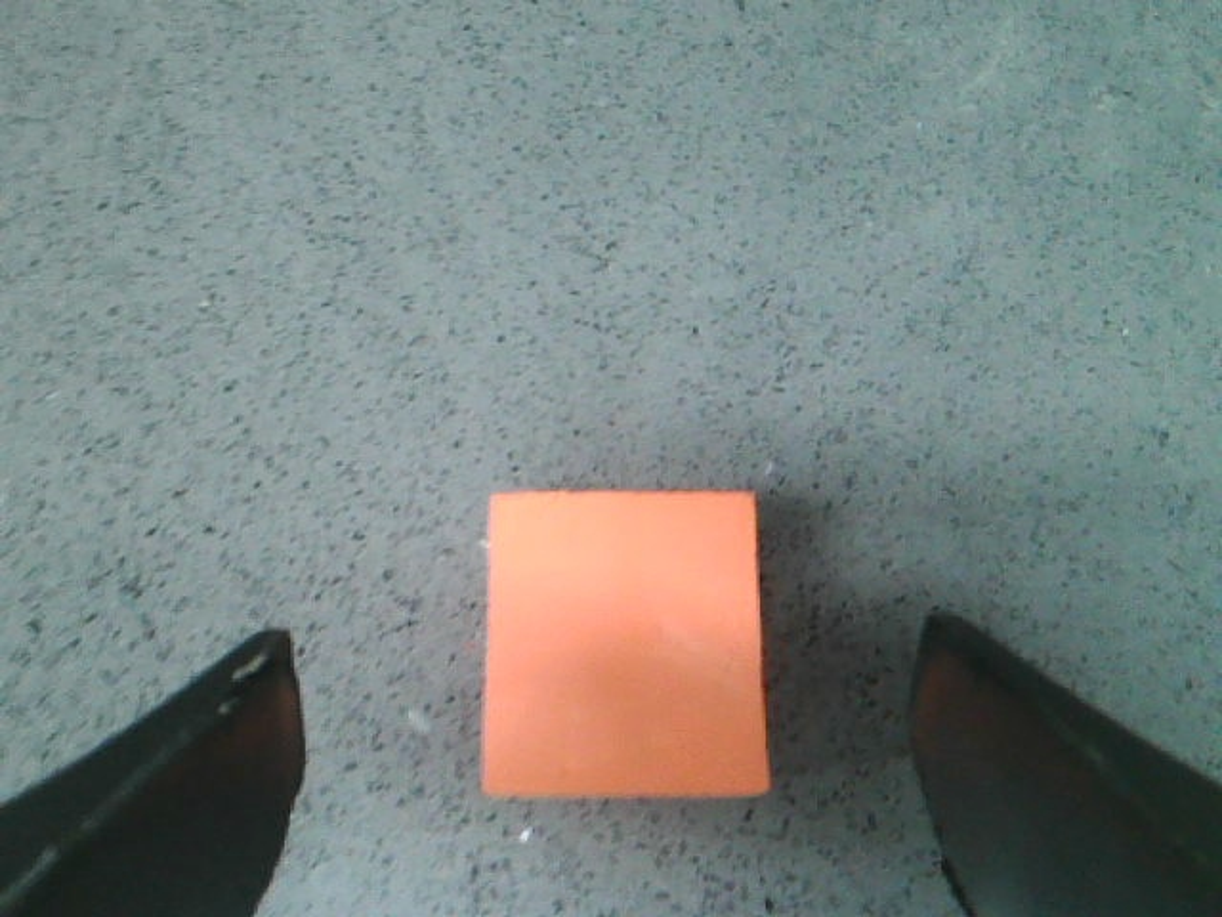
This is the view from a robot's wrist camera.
What's the grasp width for the orange block? Round it. -> 6 cm
Tell me the distance from the viewpoint to the orange block. Round it. -> 20 cm
